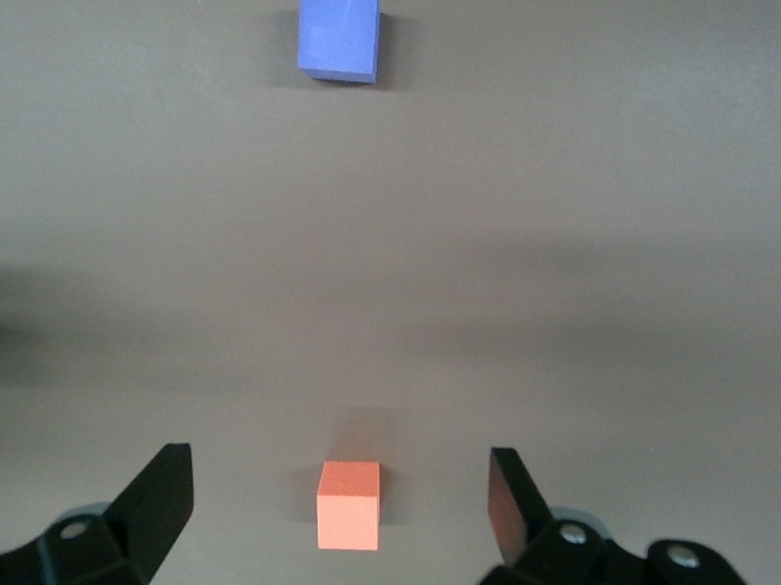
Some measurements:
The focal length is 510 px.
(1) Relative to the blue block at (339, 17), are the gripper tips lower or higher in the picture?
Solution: lower
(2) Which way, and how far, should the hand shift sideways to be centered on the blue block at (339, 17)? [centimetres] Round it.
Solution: 2 to the left
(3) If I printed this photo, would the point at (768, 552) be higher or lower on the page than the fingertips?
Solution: lower
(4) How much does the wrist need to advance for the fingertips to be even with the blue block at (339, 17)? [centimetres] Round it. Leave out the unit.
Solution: 26
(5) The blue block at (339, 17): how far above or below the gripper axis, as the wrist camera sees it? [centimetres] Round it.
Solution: 23 up
